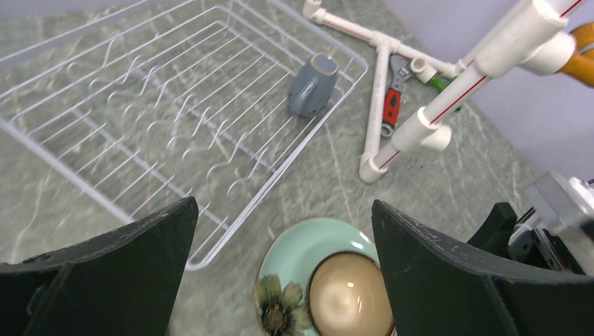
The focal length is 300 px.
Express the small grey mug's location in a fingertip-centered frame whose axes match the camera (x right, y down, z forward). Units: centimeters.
(3.1, -14.4, 30.7)

